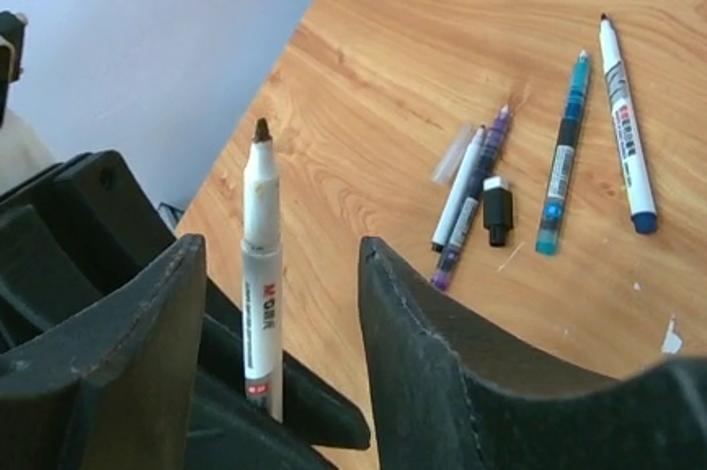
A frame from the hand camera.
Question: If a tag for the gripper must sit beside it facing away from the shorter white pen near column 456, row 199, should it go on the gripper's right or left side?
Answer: left

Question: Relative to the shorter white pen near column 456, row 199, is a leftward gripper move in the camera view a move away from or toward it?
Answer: away from

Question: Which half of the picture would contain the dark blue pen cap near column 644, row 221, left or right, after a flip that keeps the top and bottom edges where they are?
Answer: left

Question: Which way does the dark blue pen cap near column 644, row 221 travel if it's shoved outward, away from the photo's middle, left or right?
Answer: right

